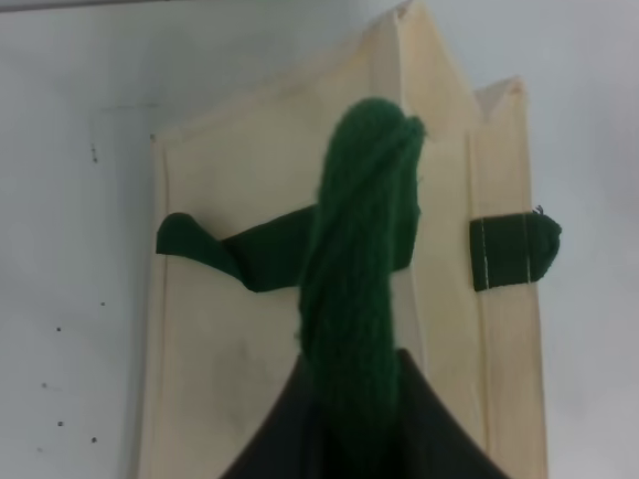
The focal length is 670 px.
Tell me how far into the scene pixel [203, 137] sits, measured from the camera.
47.2cm

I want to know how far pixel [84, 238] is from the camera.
45.7cm

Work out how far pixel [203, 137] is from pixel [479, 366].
24.6cm

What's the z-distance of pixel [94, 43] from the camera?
47.8cm

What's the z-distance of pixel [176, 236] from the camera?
44.2cm

